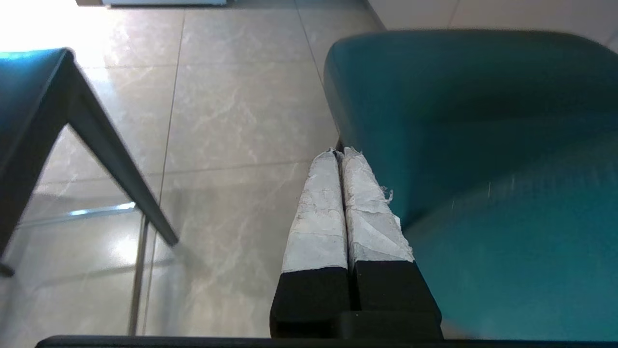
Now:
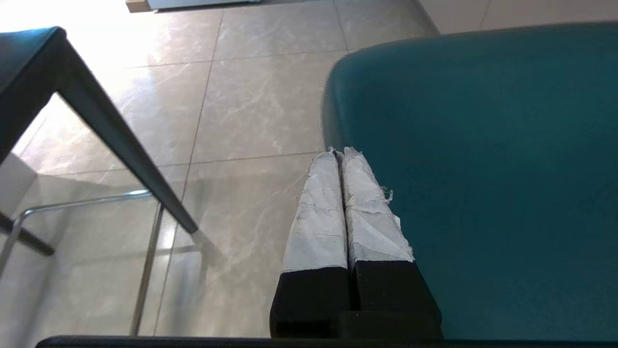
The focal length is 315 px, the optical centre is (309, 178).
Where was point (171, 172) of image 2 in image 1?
hidden
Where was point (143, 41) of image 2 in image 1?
[97, 39]
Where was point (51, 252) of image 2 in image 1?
[11, 273]
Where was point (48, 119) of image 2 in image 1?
out of view
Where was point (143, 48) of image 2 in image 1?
[98, 46]
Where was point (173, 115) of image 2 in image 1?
[140, 122]
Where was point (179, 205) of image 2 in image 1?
[161, 216]
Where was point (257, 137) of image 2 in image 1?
[232, 146]
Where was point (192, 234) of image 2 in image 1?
[173, 246]
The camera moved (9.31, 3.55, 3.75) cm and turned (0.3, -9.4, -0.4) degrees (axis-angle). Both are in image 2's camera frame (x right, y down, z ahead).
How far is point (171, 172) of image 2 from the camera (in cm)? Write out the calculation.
Same point in image 1: hidden, so can't triangulate
Depth ≈ 101.3 cm
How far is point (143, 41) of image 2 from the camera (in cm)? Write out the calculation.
Same point in image 1: (97, 39)
Lens distortion: small
Without the rotation = (97, 39) rotated by (-0.3, 9.4, 0.4) degrees = (166, 52)
Disparity in x = 166 − 143 = 23 px
Pixels from centre = 166 − 309 = -143 px
Depth = (focal length × move right − pixels from centre × move ahead) ÷ disparity = (315 × 9.31 − (-143) × 3.75) ÷ 23 = (2932.65 − (-536.25)) ÷ 23 = 3468.9 ÷ 23 = 150.8 cm
